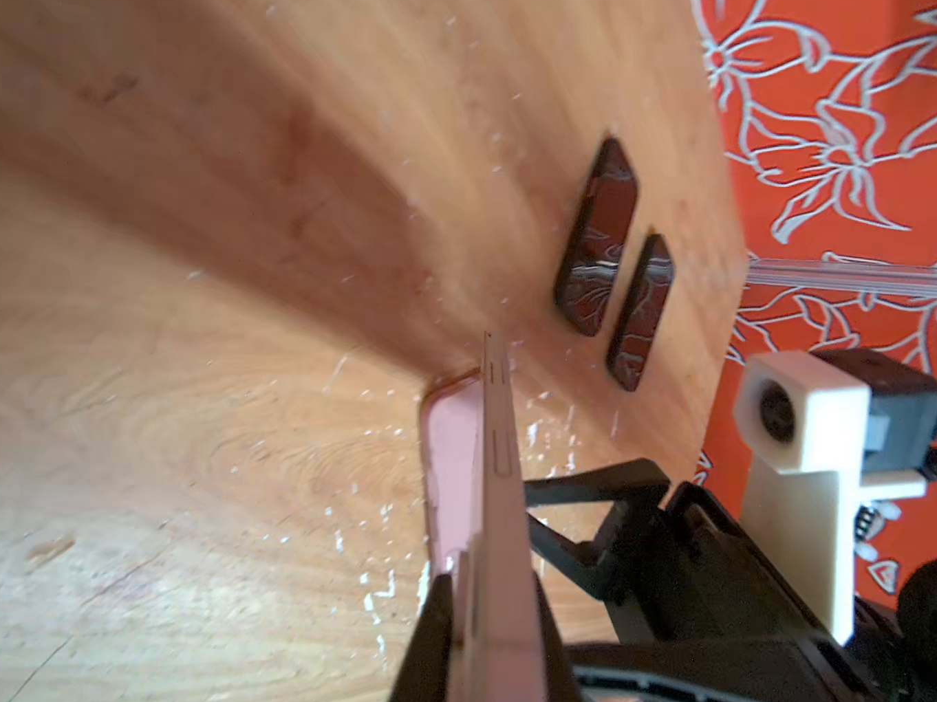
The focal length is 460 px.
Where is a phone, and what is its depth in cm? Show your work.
Location: (595, 251)
Endpoints: (572, 324), (623, 150)
Span in the image = √((623 - 572)² + (324 - 150)²) = 181 px
True span ≈ 15.0 cm
Distance from the camera = focal length · true span / span in the image = 460 · 15.0 / 181 = 38.1 cm
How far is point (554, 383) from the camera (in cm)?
38.4
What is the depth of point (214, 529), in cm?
19.1
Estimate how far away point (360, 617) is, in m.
0.257
